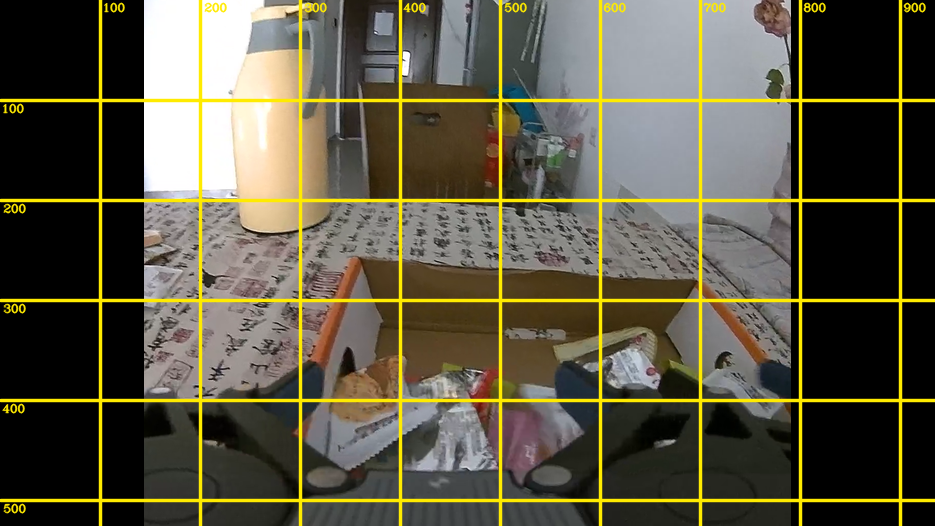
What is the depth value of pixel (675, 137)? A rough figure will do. 114 centimetres
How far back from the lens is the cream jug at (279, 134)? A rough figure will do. 42 centimetres
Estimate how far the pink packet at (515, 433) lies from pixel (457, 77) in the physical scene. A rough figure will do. 465 centimetres
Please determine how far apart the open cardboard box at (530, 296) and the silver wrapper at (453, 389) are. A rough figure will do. 14 centimetres
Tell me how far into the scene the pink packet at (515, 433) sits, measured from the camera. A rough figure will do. 21 centimetres
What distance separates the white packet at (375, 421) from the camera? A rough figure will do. 19 centimetres
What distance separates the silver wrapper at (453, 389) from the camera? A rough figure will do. 21 centimetres
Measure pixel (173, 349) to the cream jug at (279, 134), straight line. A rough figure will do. 29 centimetres
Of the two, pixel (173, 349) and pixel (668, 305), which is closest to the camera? Pixel (173, 349)
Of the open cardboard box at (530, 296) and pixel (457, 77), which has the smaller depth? The open cardboard box at (530, 296)
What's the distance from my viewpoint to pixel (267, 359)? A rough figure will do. 28 centimetres
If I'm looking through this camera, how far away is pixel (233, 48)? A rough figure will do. 198 centimetres
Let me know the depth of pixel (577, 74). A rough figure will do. 200 centimetres
